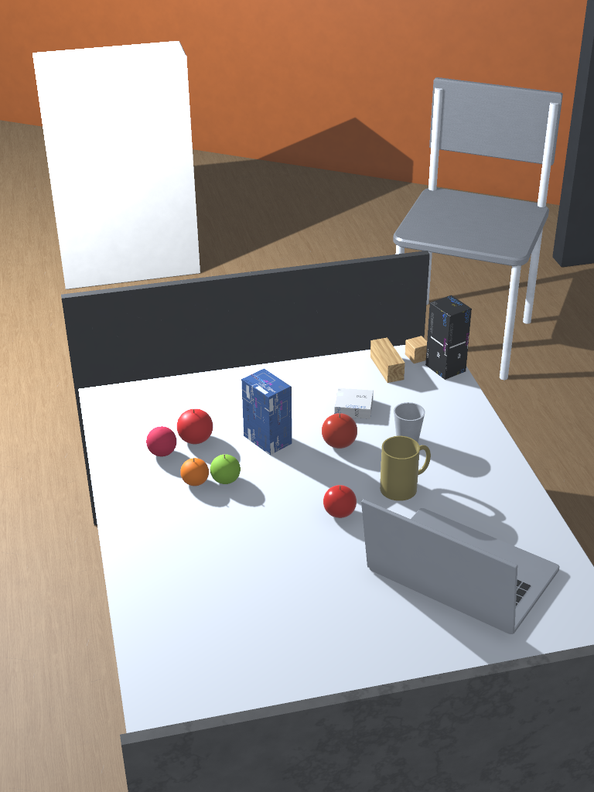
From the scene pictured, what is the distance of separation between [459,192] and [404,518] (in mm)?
2157

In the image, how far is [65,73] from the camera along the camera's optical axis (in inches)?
154.75

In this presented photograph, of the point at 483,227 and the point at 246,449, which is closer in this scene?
the point at 246,449

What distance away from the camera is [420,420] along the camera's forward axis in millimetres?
2539

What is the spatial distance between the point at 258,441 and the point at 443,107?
5.744 feet

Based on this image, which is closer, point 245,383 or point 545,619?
point 545,619

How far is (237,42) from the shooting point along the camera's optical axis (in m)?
5.076

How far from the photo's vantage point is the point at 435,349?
2794 mm

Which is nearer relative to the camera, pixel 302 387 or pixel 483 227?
pixel 302 387

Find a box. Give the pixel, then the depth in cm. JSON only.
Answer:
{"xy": [354, 402], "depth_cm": 267.9}

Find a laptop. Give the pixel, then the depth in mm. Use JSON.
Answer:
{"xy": [455, 564], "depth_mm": 2086}

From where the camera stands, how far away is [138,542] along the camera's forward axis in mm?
2337

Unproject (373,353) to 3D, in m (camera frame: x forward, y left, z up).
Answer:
(2.855, -0.187, 0.106)

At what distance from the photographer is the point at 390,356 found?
9.167 ft

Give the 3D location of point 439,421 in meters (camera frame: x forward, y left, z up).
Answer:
(2.662, -0.327, -0.059)

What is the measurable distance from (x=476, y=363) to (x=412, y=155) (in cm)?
145.2

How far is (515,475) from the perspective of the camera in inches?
98.55

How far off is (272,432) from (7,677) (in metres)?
0.951

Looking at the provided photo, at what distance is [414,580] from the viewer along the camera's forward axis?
219.7 cm
